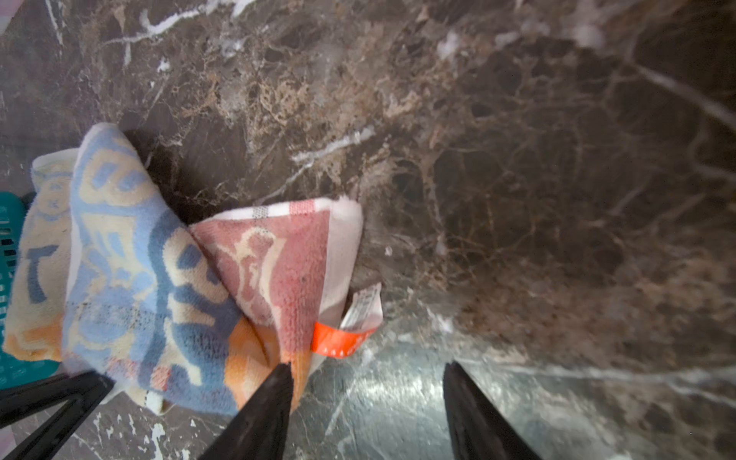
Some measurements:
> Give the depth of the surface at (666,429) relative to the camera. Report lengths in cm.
8.8 centimetres
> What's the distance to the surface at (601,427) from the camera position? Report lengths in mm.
96 millimetres
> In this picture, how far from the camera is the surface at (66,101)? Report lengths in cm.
22.2 centimetres
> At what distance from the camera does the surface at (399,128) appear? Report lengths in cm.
11.1 centimetres
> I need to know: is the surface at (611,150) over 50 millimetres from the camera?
Yes
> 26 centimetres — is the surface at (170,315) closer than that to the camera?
Yes
